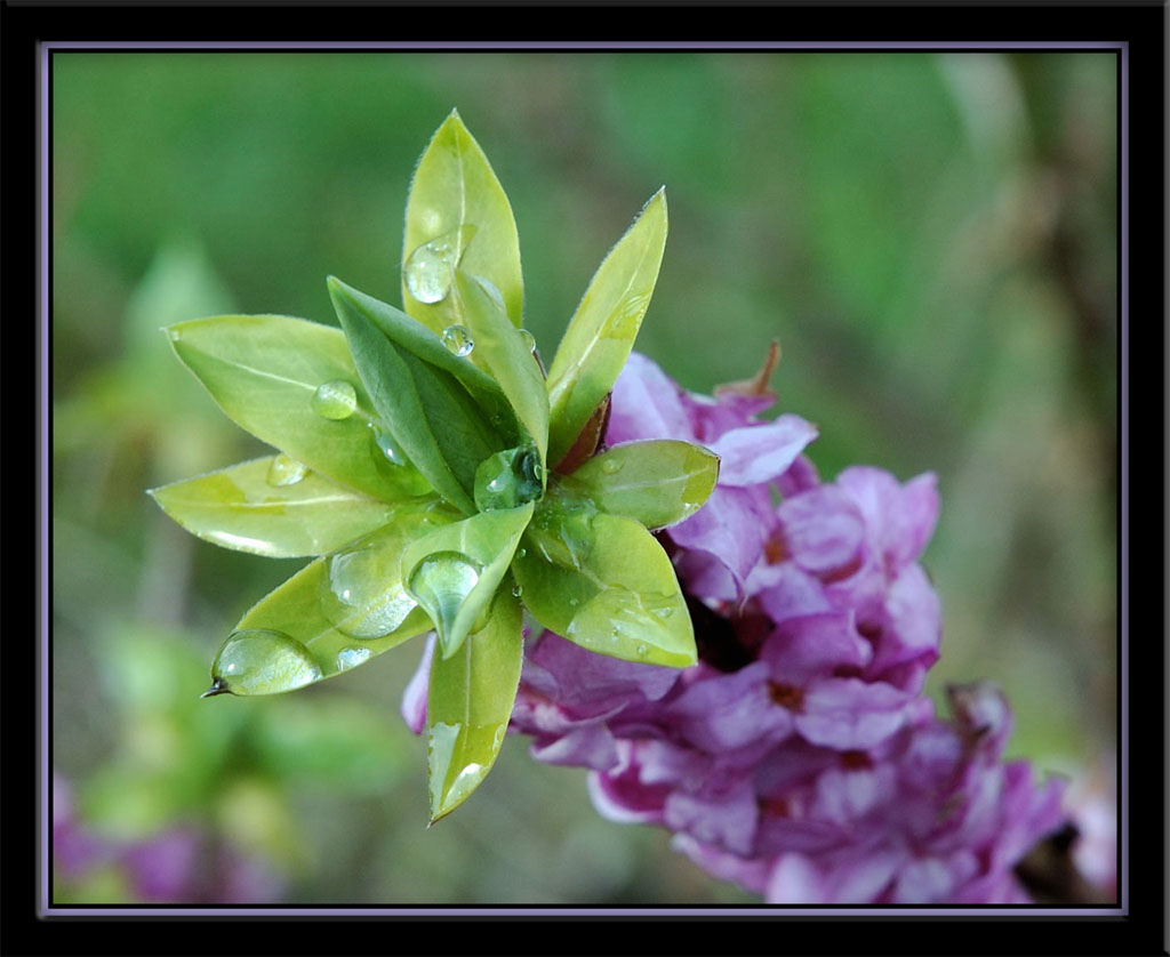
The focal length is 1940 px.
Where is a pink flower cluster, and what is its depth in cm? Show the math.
Pixel: (795, 685)
Opposite edges: (614, 391), (931, 901)
Size in the image = √((931 − 614)² + (901 − 391)²) = 600 px
True size ≈ 4.0 cm
Distance = focal length × true size ÷ size in the image = 1940 × 4.0 ÷ 600 = 12.9 cm
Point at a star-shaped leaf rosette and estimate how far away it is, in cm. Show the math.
Pixel: (443, 474)
Opposite edges: (432, 819), (461, 123)
Size in the image = √((461 − 432)² + (819 − 123)²) = 697 px
True size ≈ 4.0 cm
Distance = focal length × true size ÷ size in the image = 1940 × 4.0 ÷ 697 = 11.1 cm
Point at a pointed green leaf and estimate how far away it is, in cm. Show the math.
Pixel: (604, 328)
Opposite edges: (549, 459), (664, 192)
Size in the image = √((664 − 549)² + (459 − 192)²) = 291 px
True size ≈ 1.7 cm
Distance = focal length × true size ÷ size in the image = 1940 × 1.7 ÷ 291 = 11.3 cm
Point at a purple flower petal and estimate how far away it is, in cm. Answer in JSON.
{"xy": [729, 712], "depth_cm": 12.5}
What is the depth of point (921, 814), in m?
0.14
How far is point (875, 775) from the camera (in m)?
0.13
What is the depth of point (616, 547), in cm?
11.0
